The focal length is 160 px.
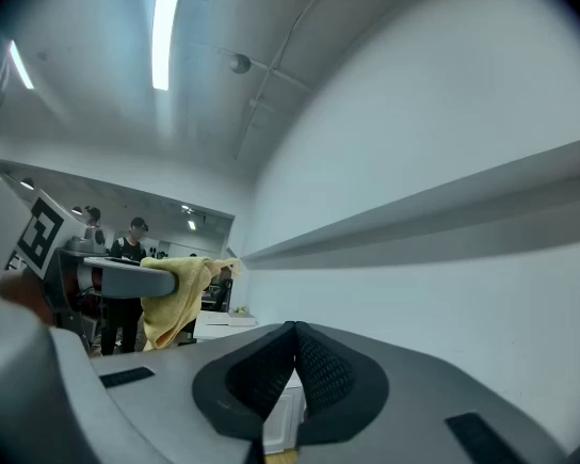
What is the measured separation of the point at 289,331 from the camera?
0.094 m

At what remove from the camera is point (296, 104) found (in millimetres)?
1574

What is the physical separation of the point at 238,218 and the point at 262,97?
5.605ft

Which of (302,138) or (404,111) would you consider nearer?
(404,111)

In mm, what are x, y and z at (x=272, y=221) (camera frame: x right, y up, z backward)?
(-146, 89, -1336)

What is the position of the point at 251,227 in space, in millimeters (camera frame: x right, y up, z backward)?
(-512, 58, -2093)

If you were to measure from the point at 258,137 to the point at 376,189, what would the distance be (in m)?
2.196

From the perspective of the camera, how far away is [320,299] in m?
0.799

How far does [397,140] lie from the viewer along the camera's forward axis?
0.415 meters

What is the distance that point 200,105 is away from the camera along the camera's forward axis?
1.659 m

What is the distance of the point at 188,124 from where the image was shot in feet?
6.487

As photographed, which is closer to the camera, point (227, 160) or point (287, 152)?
point (287, 152)

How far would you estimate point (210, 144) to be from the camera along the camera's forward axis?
7.970 ft

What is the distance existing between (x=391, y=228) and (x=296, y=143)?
1105 mm

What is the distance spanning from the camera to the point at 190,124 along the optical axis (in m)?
1.979

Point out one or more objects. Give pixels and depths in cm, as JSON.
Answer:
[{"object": "cloth", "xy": [177, 296], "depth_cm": 14.2}]

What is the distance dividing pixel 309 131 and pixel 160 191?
222.8 cm

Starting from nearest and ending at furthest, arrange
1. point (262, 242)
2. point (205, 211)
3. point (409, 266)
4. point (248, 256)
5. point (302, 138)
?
1. point (409, 266)
2. point (302, 138)
3. point (262, 242)
4. point (248, 256)
5. point (205, 211)
